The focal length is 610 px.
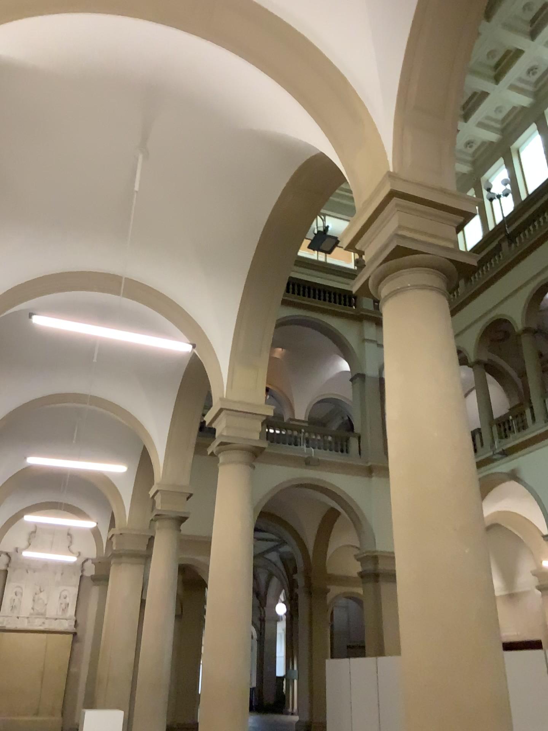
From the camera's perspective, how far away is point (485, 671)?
3041 millimetres

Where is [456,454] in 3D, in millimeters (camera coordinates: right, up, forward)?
(1076, -536, 3627)

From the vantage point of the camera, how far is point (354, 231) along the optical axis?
15.0ft

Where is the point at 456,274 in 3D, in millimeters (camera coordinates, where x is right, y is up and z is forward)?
(1303, 642, 4391)

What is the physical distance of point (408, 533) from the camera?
3436 mm

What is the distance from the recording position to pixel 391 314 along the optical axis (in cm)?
419

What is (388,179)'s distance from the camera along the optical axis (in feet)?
14.6

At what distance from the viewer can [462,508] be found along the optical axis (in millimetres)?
3459

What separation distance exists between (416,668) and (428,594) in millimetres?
367

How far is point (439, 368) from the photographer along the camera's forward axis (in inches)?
152

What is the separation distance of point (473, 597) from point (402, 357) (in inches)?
58.5

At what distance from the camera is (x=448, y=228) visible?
4395 mm

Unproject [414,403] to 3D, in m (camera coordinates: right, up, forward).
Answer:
(0.85, -0.24, 3.76)

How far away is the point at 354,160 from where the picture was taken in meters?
4.59
